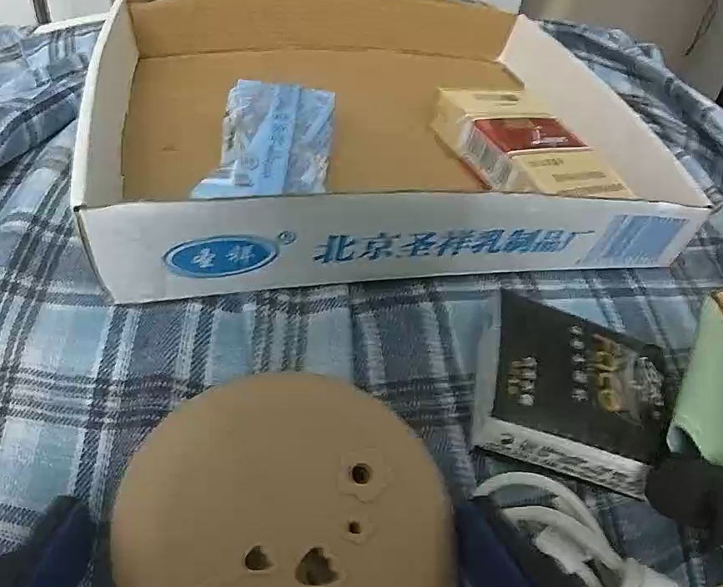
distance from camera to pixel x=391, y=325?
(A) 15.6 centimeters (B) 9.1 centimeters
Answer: (A) 15.6 centimeters
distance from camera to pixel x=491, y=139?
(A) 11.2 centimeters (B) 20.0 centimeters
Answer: (B) 20.0 centimeters
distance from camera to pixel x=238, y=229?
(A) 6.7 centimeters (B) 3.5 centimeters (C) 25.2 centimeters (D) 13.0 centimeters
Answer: (D) 13.0 centimeters
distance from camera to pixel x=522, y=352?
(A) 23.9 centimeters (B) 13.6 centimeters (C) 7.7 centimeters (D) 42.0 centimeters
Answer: (B) 13.6 centimeters
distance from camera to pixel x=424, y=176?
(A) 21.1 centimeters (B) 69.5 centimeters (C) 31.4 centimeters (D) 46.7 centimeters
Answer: (A) 21.1 centimeters
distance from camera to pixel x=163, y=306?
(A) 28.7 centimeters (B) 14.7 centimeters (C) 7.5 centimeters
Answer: (B) 14.7 centimeters
